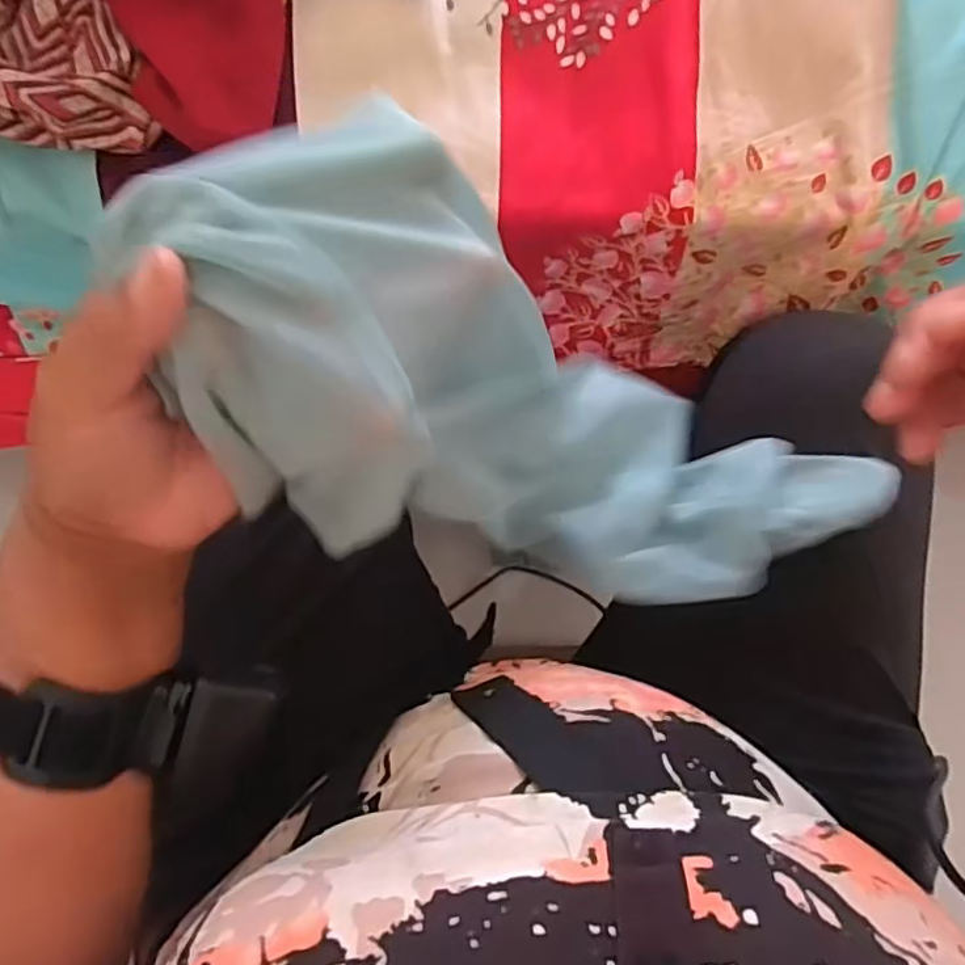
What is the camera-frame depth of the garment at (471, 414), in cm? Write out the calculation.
Opposite edges: (138, 176), (719, 601)
True span across the view ≈ 28.3 cm
Apparent span = √((719 − 138)² + (601 − 176)²) = 720 px
Focal length ≈ 730 px
Distance from the camera = focal length × true span ÷ apparent span = 730 × 28.3 ÷ 720 = 28.7 cm
